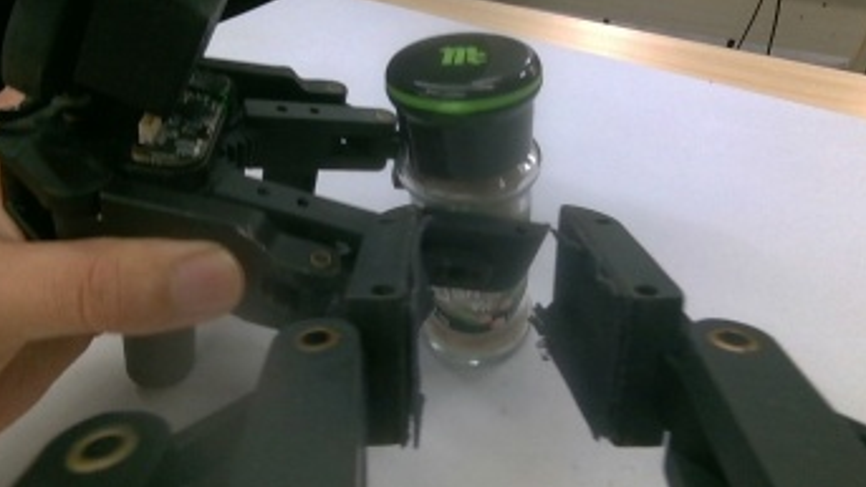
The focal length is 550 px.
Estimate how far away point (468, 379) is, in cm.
19.3
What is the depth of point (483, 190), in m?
0.150
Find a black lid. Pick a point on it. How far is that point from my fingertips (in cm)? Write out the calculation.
Where the fingertips would meet: pixel (484, 248), depth: about 11.2 cm
Black lid: pixel (463, 76), depth: about 13.6 cm
Forward = object depth - fingertip depth = 13.6 - 11.2 = 2.4 cm
Right of the fingertips: about -0.3 cm
Down from the fingertips: about -4.1 cm
Distance = sqrt(forward^2 + right^2 + down^2) = sqrt(2.4^2 + (-0.3)^2 + (-4.1)^2) = 4.8 cm
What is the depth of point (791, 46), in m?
1.273
